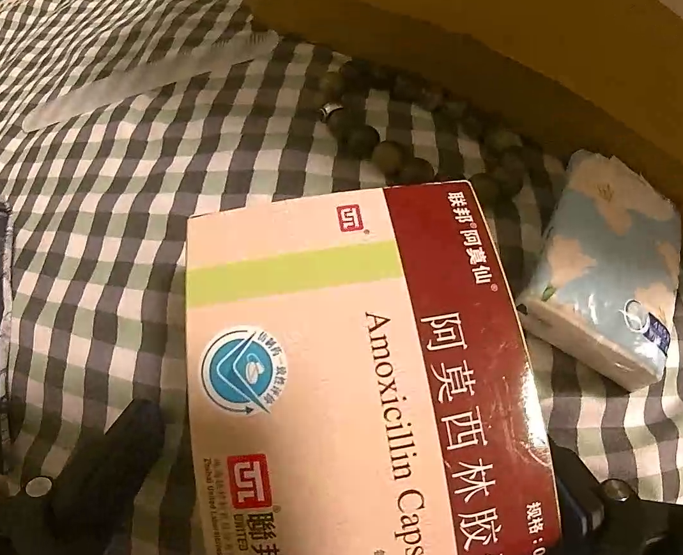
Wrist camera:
1. distance the large cardboard box at pixel [457, 21] and the pale flat strip at pixel [151, 78]
Answer in cm. Leave out the unit.
15.2
2. Of the counter at pixel [86, 194] and point [109, 77], which one is farther from the camera?
point [109, 77]
3. Let me know the depth of the large cardboard box at pixel [457, 21]. Answer in cm. Leave out the unit.
10.9
4. Say the depth of the blue floral tissue pack at pixel [611, 263]. Answer in cm. Leave out the unit.
9.8
5. what is distance of the pale flat strip at pixel [151, 78] to the camera
Answer in cm. Leave out the unit.
17.0
